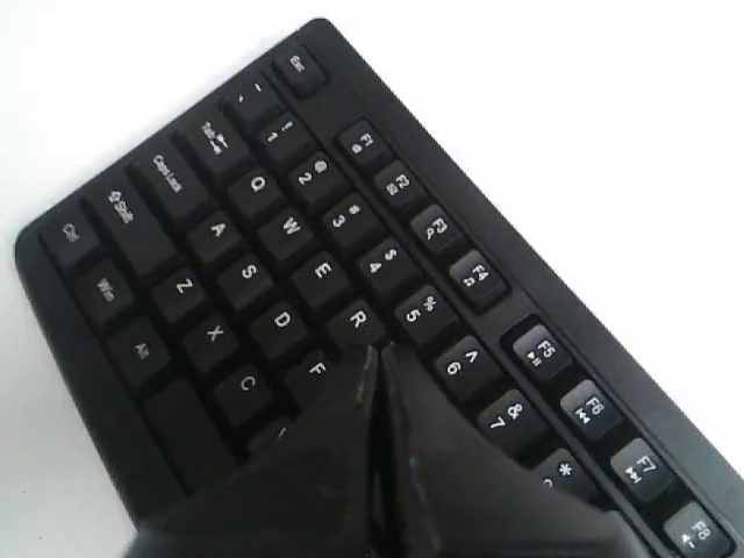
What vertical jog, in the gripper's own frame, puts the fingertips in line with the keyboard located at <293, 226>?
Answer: 18 millimeters up.
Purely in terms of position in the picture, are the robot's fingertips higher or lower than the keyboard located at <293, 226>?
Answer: Lower.
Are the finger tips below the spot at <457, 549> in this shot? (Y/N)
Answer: N.
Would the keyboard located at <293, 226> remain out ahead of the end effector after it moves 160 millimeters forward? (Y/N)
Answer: N.
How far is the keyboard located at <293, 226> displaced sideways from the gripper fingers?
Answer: 26 millimeters left.
